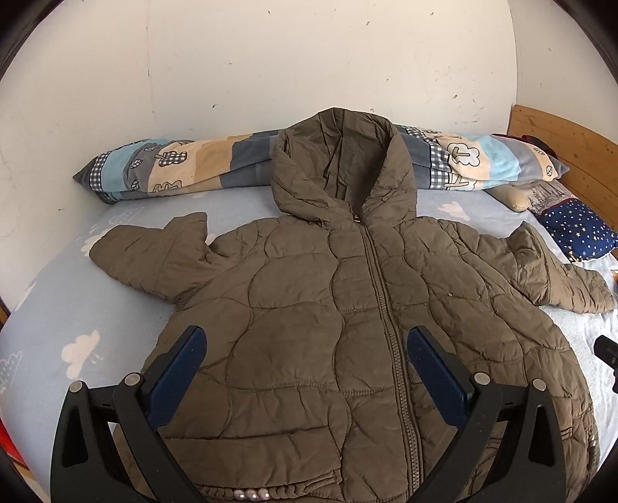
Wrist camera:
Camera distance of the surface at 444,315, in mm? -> approximately 236 millimetres
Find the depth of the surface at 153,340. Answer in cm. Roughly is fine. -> approximately 25 centimetres
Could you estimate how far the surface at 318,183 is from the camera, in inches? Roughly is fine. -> approximately 21 inches
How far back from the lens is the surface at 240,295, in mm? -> approximately 277 millimetres
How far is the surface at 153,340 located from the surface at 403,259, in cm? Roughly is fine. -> approximately 37 centimetres
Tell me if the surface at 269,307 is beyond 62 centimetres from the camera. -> no
